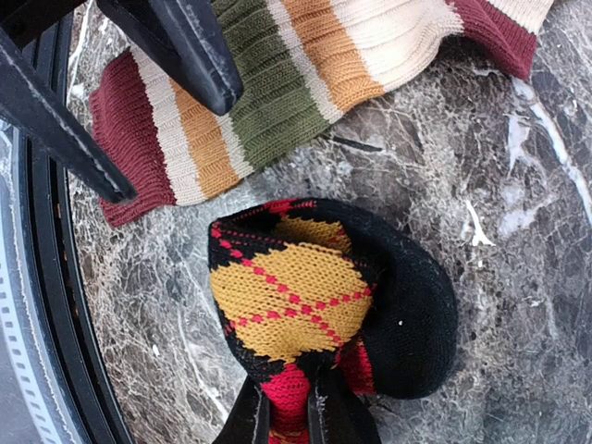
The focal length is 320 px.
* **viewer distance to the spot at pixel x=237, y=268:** 76 mm
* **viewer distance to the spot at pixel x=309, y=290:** 73 mm
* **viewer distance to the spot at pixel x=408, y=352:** 87 mm
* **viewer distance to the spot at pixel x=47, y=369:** 152 mm
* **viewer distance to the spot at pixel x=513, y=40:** 83 mm
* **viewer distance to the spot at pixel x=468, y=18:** 69 mm
